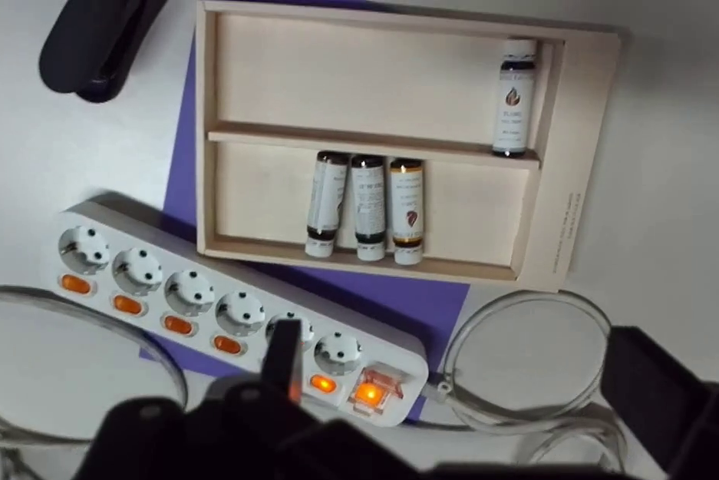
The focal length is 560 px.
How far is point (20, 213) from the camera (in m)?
0.453
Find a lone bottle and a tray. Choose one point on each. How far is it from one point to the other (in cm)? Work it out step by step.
Lone bottle: pixel (513, 108), depth: about 40.7 cm
Tray: pixel (582, 147), depth: about 41.1 cm
Difference across the image: about 5.8 cm
Depth difference = 41.1 - 40.7 = 0.4 cm
Total distance = sqrt(difference across the image^2 + depth difference^2) = sqrt(5.8^2 + 0.4^2) = 5.8 cm
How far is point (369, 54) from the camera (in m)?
0.411
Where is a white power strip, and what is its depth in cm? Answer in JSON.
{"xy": [187, 296], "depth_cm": 45.3}
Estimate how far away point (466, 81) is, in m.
0.415
